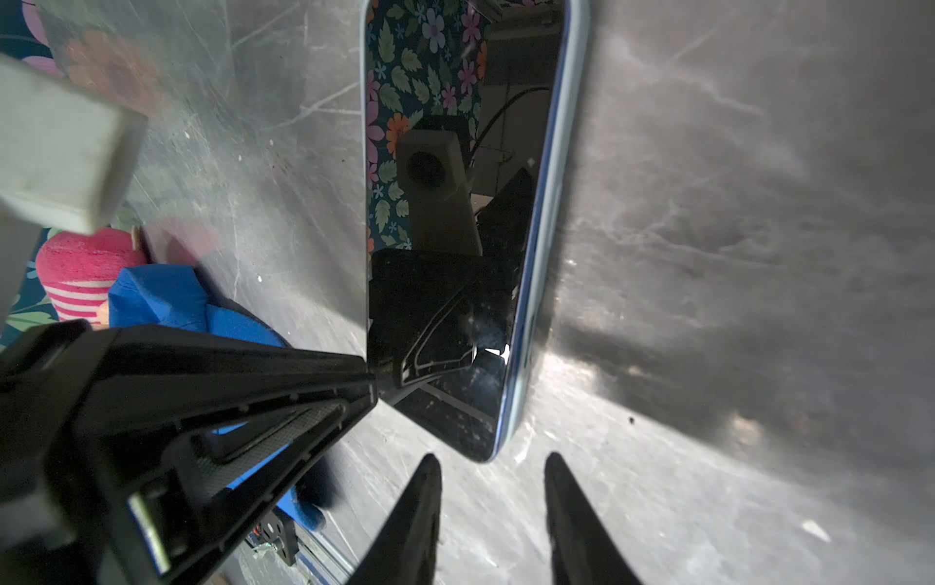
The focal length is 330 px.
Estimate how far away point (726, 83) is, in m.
0.075
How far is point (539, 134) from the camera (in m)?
0.092
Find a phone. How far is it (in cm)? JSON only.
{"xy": [469, 69], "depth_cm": 9.8}
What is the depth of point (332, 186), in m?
0.160
